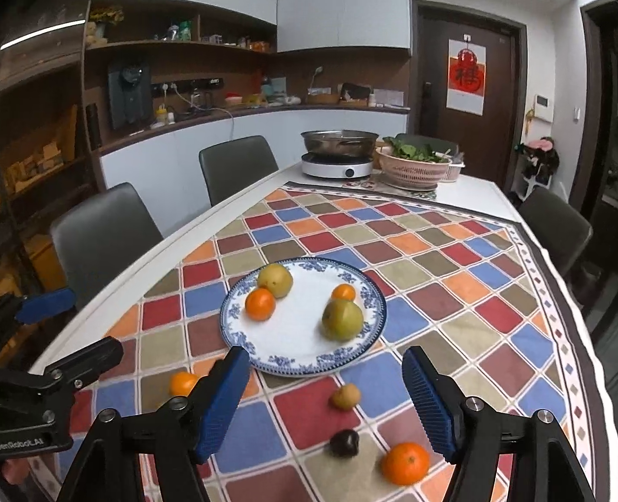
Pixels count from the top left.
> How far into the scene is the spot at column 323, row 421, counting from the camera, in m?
Roughly 0.217 m.
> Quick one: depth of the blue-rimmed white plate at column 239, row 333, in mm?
Roughly 306 mm.
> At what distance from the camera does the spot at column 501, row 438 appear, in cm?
Roughly 4.6 cm.
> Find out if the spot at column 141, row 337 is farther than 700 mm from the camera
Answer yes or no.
No.
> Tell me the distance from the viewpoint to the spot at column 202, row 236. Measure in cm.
Roughly 55.3 cm.
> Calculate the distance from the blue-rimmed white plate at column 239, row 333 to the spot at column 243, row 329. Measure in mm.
Roughly 10 mm.
